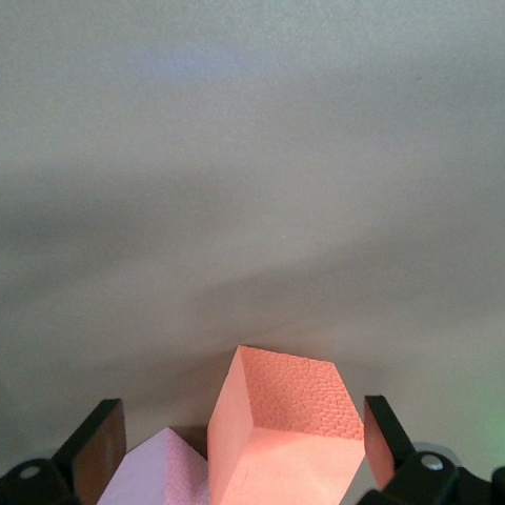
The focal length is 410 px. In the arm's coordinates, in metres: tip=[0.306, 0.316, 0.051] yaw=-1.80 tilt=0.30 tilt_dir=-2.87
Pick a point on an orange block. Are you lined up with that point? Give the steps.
Orange block: at (285, 430)
Where the gripper would land: (235, 326)
Offset right in the image ≈ 0.017 m
Offset up in the image ≈ -0.019 m
Image right, in the arm's axes = (cos(yaw), sin(yaw)) = (cos(-1.80), sin(-1.80)) = (-0.227, -0.974)
Image up, in the arm's axes = (-sin(yaw), cos(yaw)) = (0.974, -0.227)
Move = offset right × image right + offset up × image up = 0.017 × (-0.227, -0.974) + (-0.019) × (0.974, -0.227) = (-0.022, -0.012) m
Target = tip + move = (0.306, 0.316) + (-0.022, -0.012) = (0.284, 0.304) m
Length of the move = √((-0.022)² + (-0.012)²) = 0.025 m
Lined up (within 0.02 m)? 0.025 ≥ 0.02, so no
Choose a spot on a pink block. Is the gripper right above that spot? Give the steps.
Pink block: at (161, 472)
Where the gripper would land: (235, 326)
Offset right in the image ≈ -0.044 m
Offset up in the image ≈ -0.069 m
Image right, in the arm's axes = (cos(yaw), sin(yaw)) = (cos(-1.80), sin(-1.80)) = (-0.227, -0.974)
Image up, in the arm's axes = (-sin(yaw), cos(yaw)) = (0.974, -0.227)
Move = offset right × image right + offset up × image up = -0.044 × (-0.227, -0.974) + (-0.069) × (0.974, -0.227) = (-0.057, 0.059) m
Target = tip + move = (0.306, 0.316) + (-0.057, 0.059) = (0.249, 0.375) m
Length of the move = √((-0.057)² + 0.059²) = 0.082 m
Lined up (within 0.02 m)? 0.082 ≥ 0.02, so no
